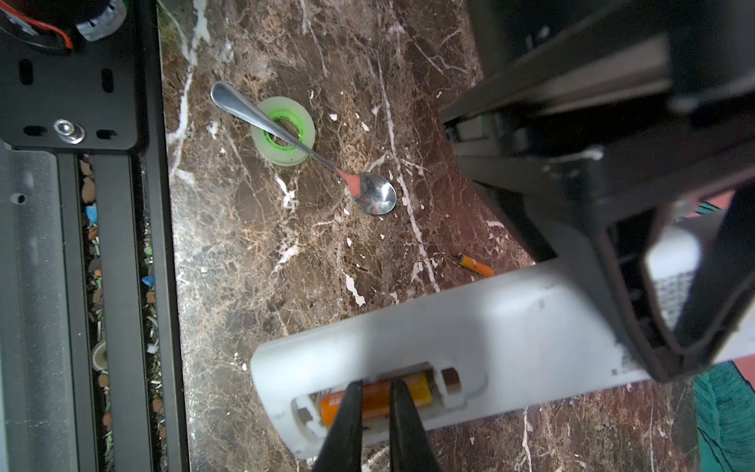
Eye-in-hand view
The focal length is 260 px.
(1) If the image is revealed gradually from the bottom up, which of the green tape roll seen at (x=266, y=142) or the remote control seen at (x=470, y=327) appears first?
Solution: the remote control
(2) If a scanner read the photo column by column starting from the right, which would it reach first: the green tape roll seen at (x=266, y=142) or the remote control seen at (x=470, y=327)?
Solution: the remote control
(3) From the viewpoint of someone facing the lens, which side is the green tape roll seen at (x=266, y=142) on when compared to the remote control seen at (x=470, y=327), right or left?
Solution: right
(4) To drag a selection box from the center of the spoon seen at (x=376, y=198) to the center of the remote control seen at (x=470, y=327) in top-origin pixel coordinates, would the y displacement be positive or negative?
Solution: positive
